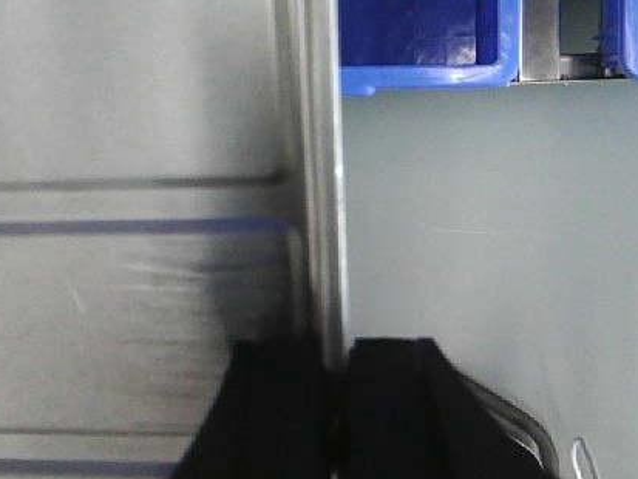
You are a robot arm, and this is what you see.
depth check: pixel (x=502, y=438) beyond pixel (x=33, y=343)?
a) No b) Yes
a
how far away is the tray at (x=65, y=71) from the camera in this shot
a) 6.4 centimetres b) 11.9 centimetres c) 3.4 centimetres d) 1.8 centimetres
b
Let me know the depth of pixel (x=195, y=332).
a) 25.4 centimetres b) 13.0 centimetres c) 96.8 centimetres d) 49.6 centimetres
b
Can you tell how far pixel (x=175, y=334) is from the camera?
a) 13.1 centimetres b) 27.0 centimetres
a
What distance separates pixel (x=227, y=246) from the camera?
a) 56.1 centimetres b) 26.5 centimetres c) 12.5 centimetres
c
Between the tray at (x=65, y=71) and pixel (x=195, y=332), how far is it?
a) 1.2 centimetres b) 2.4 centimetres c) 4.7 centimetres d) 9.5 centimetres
c
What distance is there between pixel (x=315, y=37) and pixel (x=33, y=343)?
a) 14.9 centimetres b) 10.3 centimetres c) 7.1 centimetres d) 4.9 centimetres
c
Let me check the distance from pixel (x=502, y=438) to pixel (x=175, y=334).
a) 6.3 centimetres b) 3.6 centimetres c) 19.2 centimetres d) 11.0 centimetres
a
